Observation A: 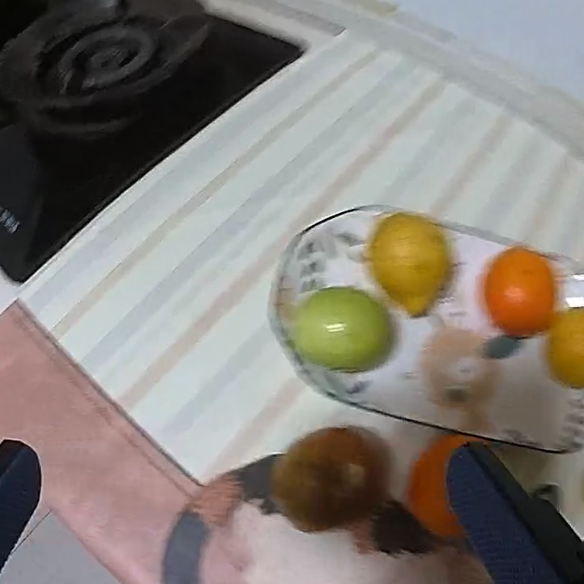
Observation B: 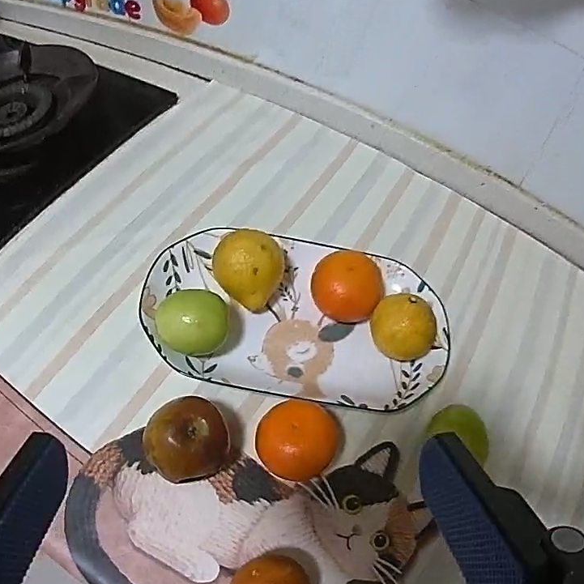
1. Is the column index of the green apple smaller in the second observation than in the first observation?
Yes
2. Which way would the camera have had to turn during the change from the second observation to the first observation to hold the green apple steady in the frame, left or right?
Right
